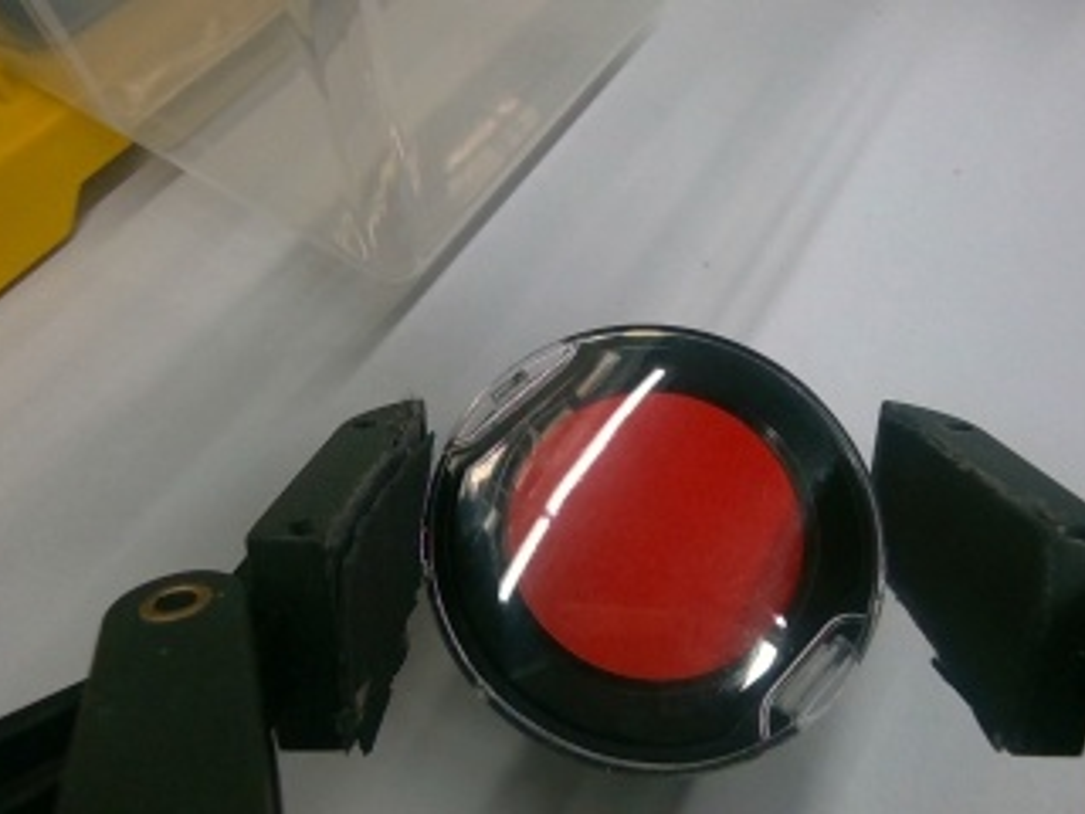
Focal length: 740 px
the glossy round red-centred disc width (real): 3.5 cm
